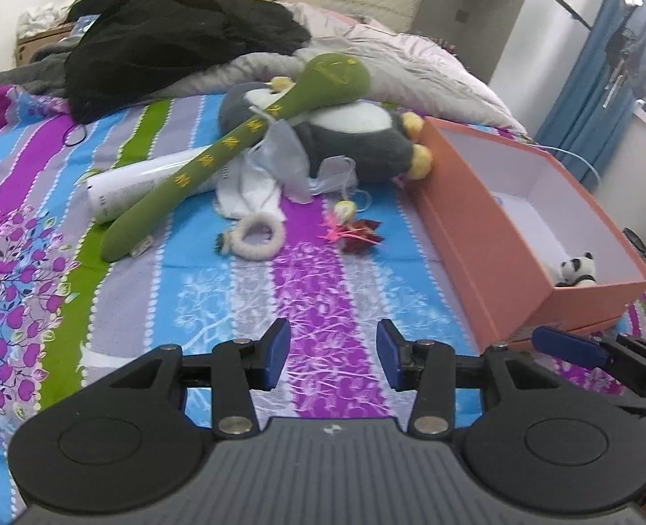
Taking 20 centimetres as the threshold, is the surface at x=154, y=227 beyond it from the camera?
yes
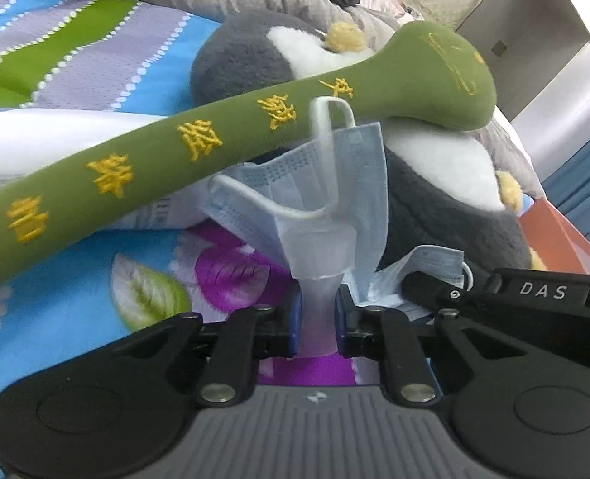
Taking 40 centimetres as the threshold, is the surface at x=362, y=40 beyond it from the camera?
no
